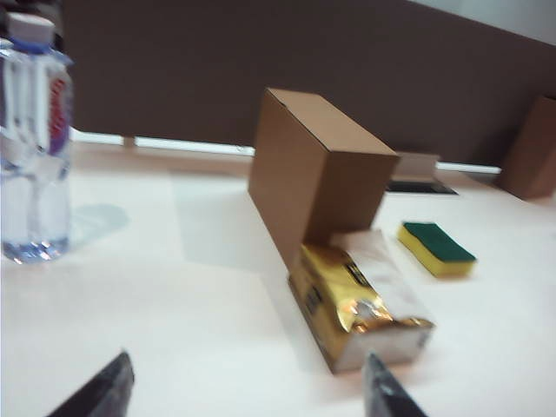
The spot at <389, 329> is 2 in above the table.
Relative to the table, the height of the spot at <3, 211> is 2 in.
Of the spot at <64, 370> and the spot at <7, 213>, the spot at <64, 370> is lower.
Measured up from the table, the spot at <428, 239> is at 1 in.
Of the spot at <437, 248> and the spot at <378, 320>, the spot at <437, 248> is lower.
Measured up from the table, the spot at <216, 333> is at 0 in.
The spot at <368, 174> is 6 in above the table.
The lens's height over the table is 12 in.
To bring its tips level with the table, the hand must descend 8 in.
